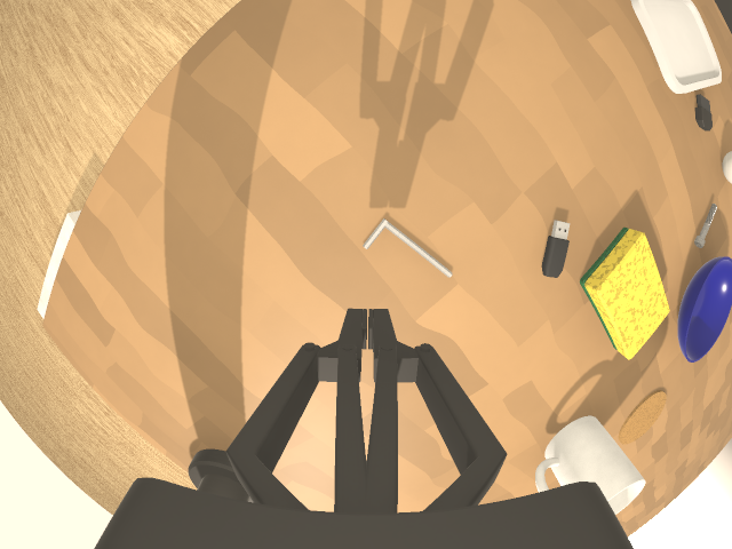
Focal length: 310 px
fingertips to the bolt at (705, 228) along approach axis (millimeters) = 45
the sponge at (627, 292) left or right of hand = right
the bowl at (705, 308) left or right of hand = right
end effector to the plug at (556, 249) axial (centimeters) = 4
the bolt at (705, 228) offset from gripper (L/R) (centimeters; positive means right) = +35
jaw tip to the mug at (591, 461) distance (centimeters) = 26
